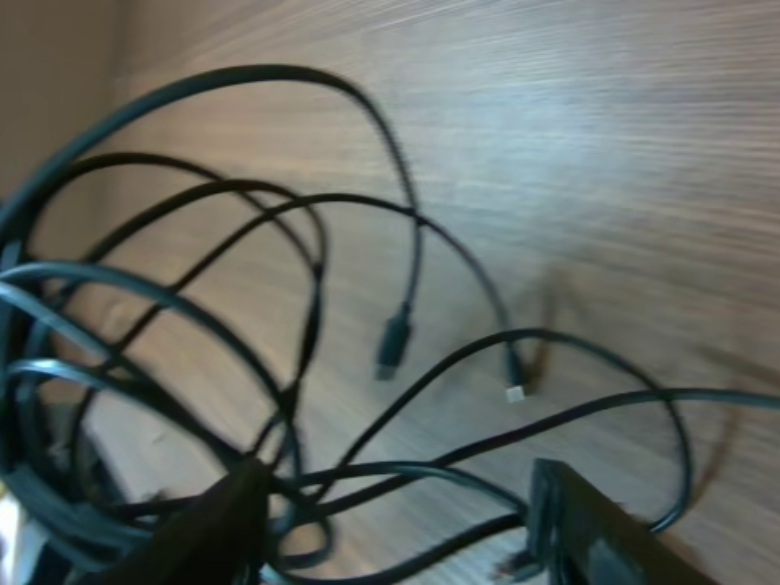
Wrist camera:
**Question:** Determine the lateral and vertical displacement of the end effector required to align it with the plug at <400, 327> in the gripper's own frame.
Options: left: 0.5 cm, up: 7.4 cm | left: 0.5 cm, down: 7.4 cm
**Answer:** left: 0.5 cm, down: 7.4 cm

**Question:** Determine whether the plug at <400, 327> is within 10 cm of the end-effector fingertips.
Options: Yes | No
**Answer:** No

